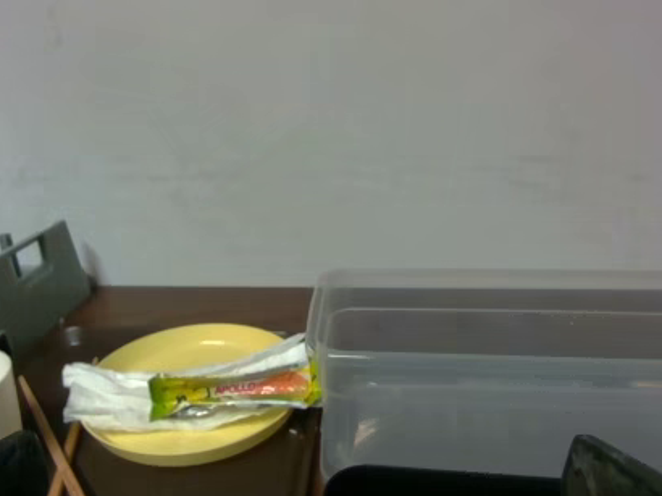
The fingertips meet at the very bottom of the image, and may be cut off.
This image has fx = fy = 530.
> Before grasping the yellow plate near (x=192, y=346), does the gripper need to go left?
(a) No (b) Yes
b
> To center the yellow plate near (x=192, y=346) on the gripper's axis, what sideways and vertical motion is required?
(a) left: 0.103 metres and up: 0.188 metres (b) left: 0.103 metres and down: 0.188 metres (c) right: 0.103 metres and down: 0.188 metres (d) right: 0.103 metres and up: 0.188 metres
b
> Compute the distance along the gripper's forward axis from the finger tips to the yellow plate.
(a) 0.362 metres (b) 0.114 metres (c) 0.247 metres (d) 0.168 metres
a
